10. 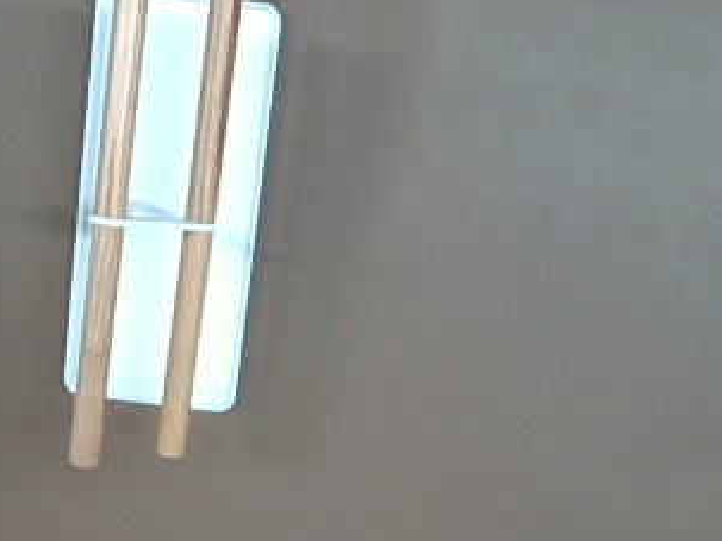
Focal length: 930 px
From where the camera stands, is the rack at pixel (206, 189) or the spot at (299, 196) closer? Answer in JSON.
{"result": "rack at pixel (206, 189)"}

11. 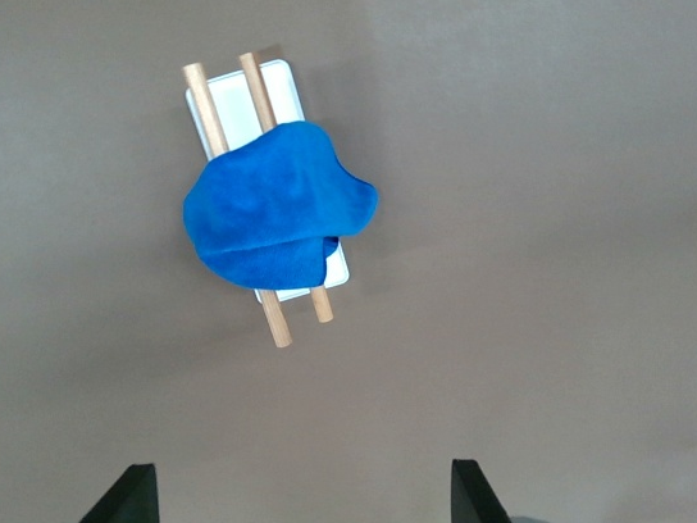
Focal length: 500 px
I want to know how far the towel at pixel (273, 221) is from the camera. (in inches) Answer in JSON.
{"result_in": 15.6}

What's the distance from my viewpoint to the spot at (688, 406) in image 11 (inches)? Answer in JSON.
{"result_in": 25.3}

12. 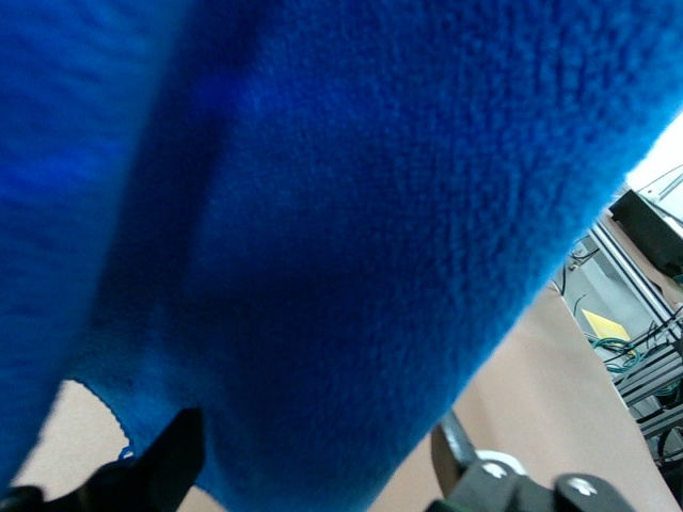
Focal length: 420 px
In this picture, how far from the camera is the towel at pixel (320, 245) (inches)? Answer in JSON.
{"result_in": 3.9}

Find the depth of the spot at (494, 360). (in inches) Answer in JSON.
{"result_in": 22.1}

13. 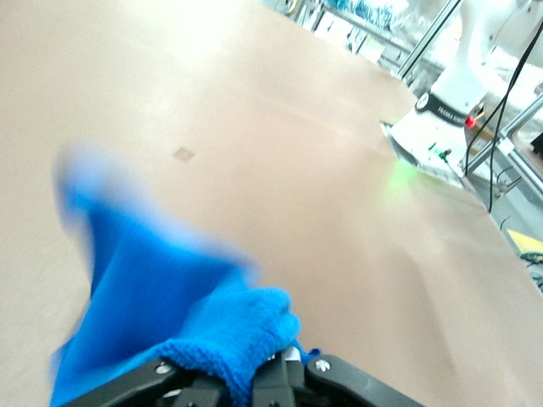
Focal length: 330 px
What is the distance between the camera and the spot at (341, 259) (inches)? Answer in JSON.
{"result_in": 18.6}

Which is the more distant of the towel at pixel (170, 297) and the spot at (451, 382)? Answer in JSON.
{"result": "spot at (451, 382)"}

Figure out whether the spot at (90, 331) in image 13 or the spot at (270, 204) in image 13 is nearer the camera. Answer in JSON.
{"result": "spot at (90, 331) in image 13"}

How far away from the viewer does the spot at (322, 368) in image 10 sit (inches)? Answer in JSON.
{"result_in": 22.2}

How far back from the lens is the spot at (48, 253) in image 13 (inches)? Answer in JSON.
{"result_in": 12.0}

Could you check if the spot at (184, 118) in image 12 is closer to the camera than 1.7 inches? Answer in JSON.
{"result": false}

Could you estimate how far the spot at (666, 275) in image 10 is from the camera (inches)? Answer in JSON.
{"result_in": 23.1}

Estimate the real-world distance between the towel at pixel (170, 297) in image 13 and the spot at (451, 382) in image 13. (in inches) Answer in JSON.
{"result_in": 15.9}

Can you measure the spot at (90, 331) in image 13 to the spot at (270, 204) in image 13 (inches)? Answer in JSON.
{"result_in": 13.4}

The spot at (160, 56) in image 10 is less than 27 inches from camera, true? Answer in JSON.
{"result": true}

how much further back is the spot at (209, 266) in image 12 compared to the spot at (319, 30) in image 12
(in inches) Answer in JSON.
{"result_in": 1.2}

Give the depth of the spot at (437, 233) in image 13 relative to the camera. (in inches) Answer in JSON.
{"result_in": 25.3}

